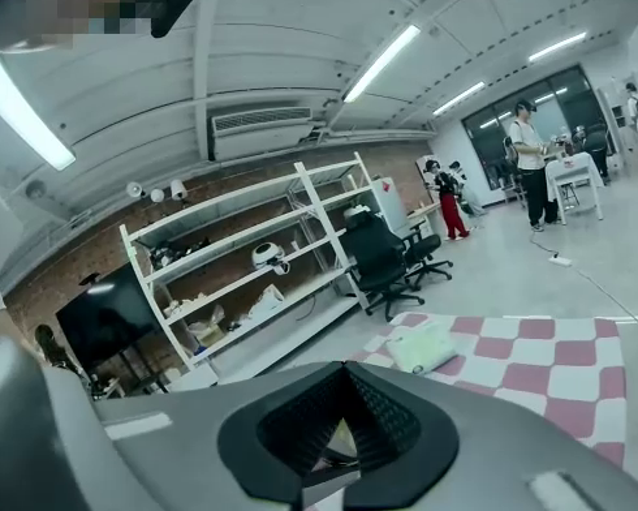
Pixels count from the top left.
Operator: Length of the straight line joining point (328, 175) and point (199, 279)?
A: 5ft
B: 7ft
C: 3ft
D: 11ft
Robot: B: 7ft
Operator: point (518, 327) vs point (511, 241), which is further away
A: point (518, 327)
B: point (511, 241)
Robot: B: point (511, 241)
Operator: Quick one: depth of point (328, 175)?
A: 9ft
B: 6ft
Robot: A: 9ft
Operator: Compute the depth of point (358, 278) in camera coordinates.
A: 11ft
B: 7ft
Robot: B: 7ft
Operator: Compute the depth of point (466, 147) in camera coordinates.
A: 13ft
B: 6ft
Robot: A: 13ft
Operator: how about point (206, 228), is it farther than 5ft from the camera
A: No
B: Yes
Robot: B: Yes
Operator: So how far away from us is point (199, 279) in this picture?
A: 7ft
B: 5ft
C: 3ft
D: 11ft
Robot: A: 7ft
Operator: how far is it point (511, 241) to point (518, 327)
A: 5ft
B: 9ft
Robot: B: 9ft
